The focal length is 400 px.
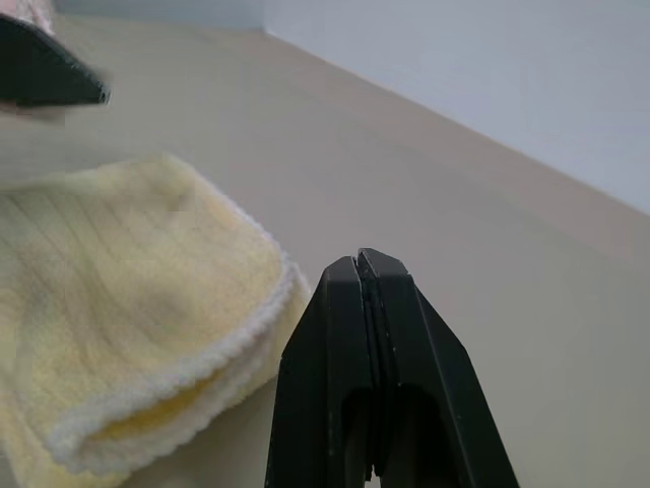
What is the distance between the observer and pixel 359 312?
0.069m

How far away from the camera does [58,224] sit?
181 millimetres

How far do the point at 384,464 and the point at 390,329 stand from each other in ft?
0.072

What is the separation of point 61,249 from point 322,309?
148 mm

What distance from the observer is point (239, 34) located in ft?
2.653

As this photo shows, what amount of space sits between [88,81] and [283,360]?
132 mm

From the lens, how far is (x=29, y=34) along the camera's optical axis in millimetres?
133

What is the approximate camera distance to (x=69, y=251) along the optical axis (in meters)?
0.170

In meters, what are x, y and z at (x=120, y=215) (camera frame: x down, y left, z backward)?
(-0.014, 0.098, -0.195)

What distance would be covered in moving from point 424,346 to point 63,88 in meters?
0.148

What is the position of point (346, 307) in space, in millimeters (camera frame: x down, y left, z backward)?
(11, -5, -70)

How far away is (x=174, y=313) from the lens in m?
0.156

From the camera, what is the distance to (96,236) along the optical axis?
0.182 metres

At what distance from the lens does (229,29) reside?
0.826 m

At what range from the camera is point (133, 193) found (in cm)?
20.8

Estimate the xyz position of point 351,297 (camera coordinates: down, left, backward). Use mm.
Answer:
(10, -6, -72)
